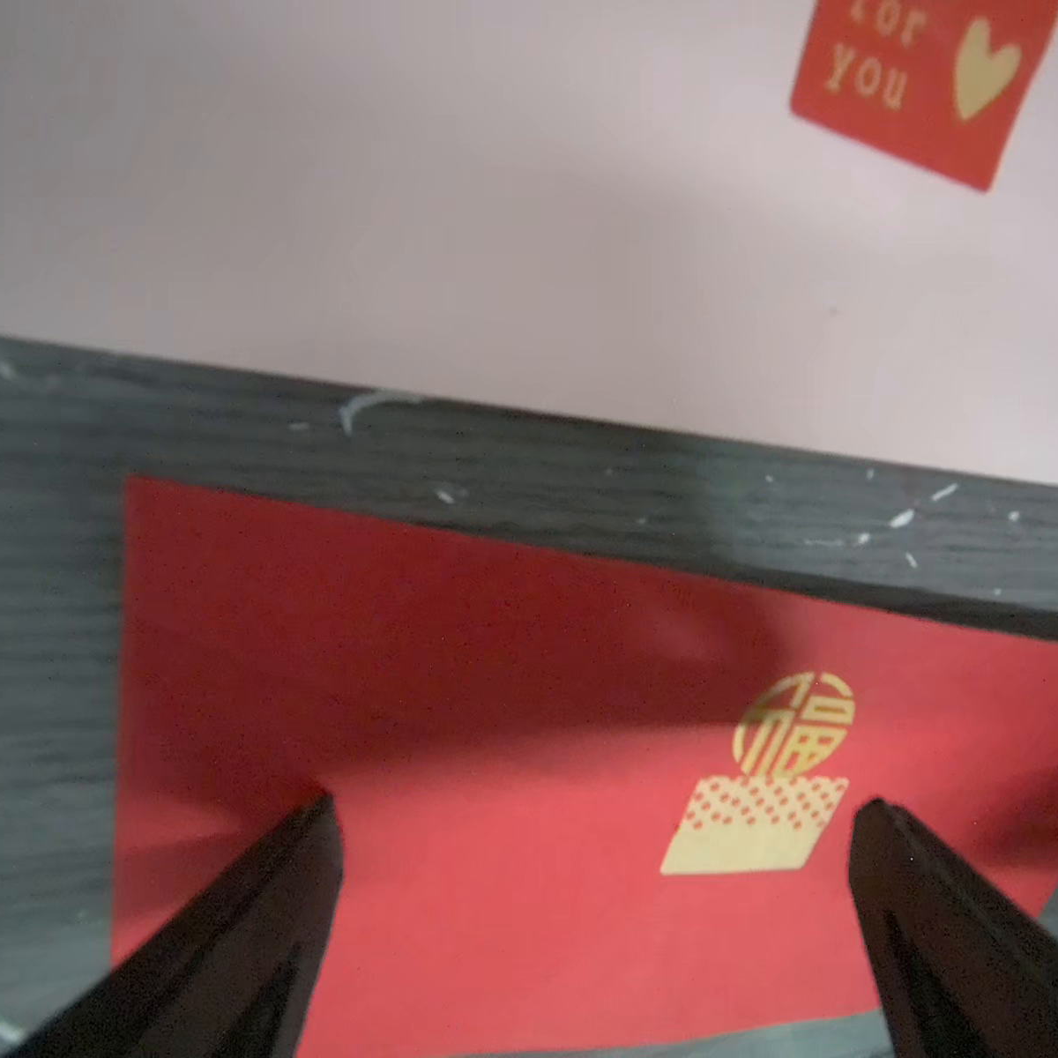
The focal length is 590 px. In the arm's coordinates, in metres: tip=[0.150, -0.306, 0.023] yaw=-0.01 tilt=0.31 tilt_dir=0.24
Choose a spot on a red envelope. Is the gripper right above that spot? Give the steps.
Red envelope: at (600, 747)
Where the gripper would land: (565, 797)
Gap right in the picture ≈ 0.006 m
Gap up in the picture ≈ 0.009 m
Picture right, in the arm's axes = (cos(yaw), sin(yaw)) = (cos(-0.01), sin(-0.01)) = (1.000, -0.010)
Picture up, in the arm's axes = (-sin(yaw), cos(yaw)) = (0.010, 1.000)
Move = gap right * picture right + gap up * picture up = 0.006 * (1.000, -0.010) + 0.009 * (0.010, 1.000) = (0.006, 0.009) m
New position = tip + move = (0.150, -0.306) + (0.006, 0.009) = (0.156, -0.297) m
Length of the move = sqrt(0.006^2 + 0.009^2) = 0.011 m
Lined up (within 0.02 m)? 0.011 < 0.02, so yes
